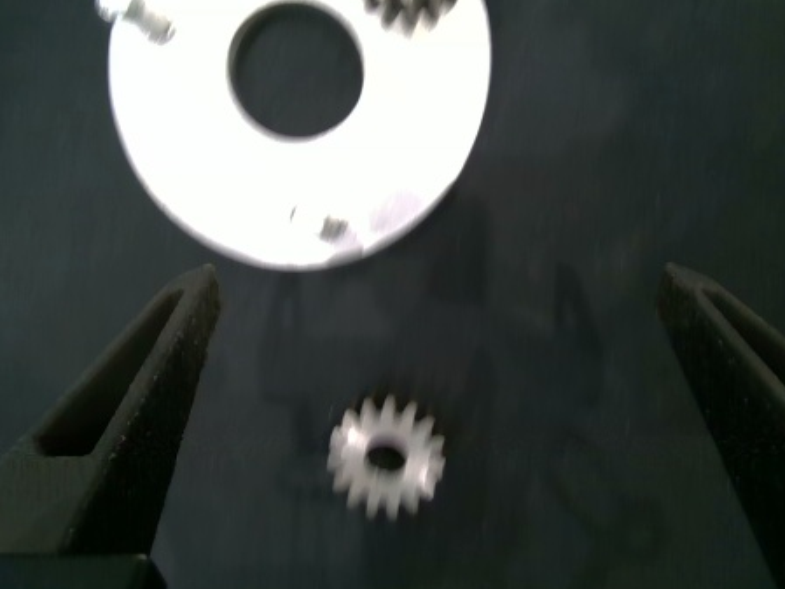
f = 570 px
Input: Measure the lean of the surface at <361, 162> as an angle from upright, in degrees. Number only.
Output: 88
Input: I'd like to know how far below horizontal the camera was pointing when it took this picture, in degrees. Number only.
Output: 82
